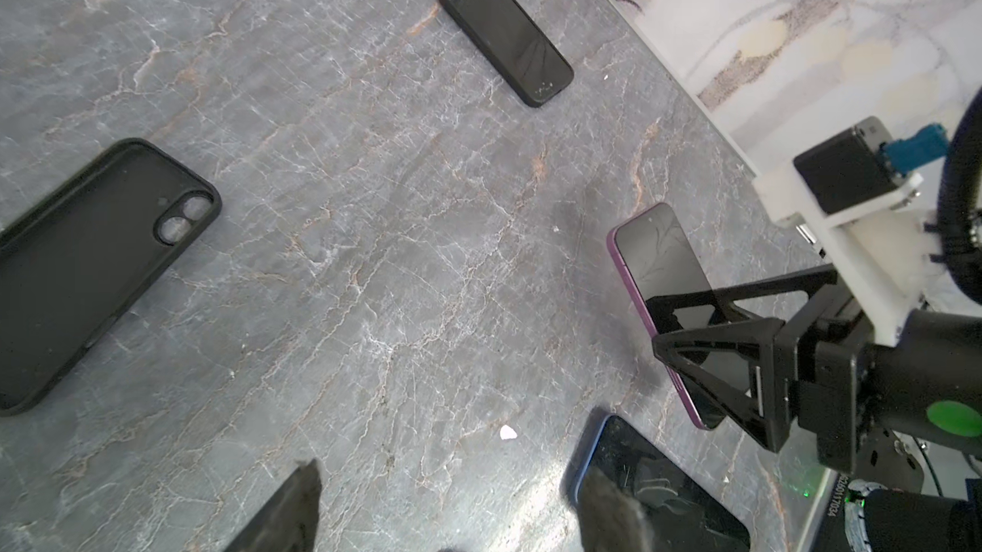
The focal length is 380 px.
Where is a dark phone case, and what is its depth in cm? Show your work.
Pixel: (8, 321)
Edges: (10, 225), (110, 325)
Size in pixels = √((110 - 10)² + (325 - 225)²) = 141 px
True size ≈ 7.6 cm
Distance from the camera = focal length × true size / size in pixels = 380 × 7.6 / 141 = 20.5 cm
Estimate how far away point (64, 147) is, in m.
0.238
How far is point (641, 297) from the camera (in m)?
0.272
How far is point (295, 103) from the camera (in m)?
0.297
